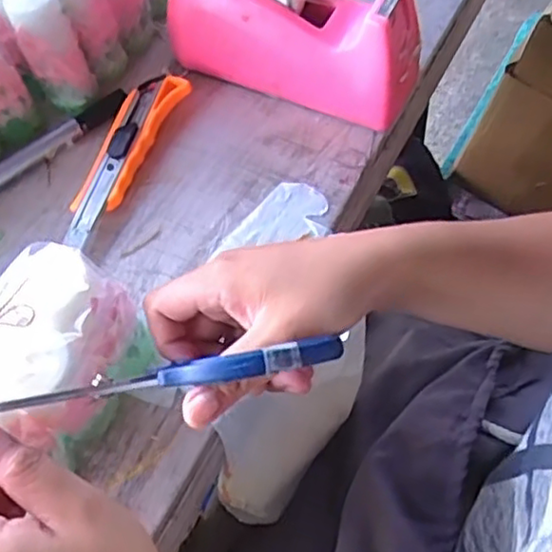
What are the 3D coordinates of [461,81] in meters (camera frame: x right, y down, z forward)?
(0.424, -0.446, 1.466)

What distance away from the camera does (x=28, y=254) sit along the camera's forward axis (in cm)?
33.9

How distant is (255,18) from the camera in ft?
1.490

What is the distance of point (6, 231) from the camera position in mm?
481

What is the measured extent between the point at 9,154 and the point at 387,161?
30.1cm

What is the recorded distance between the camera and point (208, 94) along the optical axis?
52.1 centimetres

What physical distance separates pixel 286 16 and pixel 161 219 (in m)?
0.171

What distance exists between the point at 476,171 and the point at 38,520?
759 mm

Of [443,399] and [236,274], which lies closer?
[236,274]

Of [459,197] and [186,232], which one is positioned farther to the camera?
[459,197]

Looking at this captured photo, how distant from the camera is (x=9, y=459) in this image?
27.3 centimetres

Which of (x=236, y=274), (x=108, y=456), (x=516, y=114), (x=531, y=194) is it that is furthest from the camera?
(x=531, y=194)

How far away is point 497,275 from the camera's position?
0.352m

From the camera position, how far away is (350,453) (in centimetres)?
58.3

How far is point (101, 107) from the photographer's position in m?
0.513

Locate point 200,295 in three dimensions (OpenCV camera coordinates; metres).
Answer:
(-0.036, 0.009, 0.317)

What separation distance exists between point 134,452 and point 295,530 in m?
0.227

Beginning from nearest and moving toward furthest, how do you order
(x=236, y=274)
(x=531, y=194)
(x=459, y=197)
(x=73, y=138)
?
(x=236, y=274) → (x=73, y=138) → (x=531, y=194) → (x=459, y=197)

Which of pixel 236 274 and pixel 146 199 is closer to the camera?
pixel 236 274

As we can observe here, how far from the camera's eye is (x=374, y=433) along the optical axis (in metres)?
0.583

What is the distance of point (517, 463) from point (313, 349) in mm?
128

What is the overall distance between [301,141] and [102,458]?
0.262 m

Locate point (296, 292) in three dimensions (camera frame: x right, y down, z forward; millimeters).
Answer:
(10, 7, 305)
